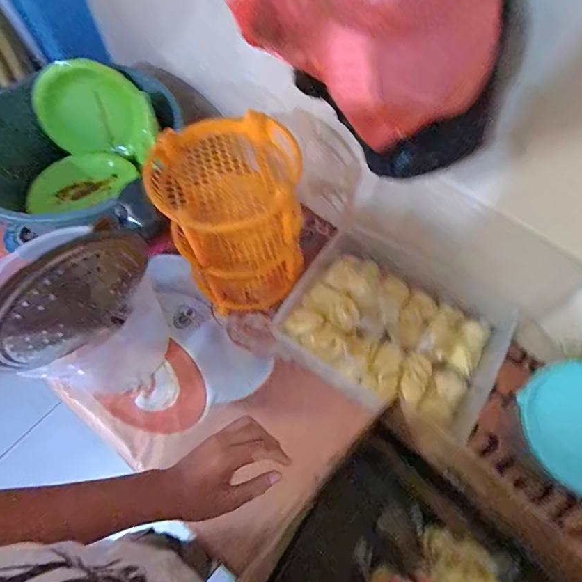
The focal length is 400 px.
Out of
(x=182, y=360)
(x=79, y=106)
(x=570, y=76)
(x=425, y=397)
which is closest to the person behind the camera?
(x=570, y=76)

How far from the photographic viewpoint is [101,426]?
0.756 meters

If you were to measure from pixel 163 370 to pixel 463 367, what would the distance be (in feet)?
1.833

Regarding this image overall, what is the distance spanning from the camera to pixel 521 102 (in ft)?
1.490

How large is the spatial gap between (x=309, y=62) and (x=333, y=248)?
375mm

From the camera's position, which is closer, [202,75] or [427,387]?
[427,387]

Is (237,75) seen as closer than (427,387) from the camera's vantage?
No

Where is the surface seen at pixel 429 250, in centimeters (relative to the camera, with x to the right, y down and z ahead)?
(25.4, -7.5, 71.8)

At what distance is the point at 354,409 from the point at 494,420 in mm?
256

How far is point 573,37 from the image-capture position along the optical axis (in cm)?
37.9

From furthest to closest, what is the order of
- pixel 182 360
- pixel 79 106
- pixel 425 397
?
1. pixel 79 106
2. pixel 182 360
3. pixel 425 397

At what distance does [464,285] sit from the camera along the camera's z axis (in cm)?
72.5

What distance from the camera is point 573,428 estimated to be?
2.017 ft

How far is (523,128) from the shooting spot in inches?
18.87

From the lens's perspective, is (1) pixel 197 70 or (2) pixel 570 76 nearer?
(2) pixel 570 76

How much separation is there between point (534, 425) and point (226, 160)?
64.6 cm

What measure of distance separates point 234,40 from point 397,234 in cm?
69.4

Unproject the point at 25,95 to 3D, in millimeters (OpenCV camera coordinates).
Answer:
(-574, -424, 851)

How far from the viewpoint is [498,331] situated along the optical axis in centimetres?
71.9

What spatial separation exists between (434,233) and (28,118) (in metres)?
0.925

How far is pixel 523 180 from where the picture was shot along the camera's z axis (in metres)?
0.533

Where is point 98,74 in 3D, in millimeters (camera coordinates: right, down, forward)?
(-425, -480, 866)

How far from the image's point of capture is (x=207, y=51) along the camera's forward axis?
103.2cm
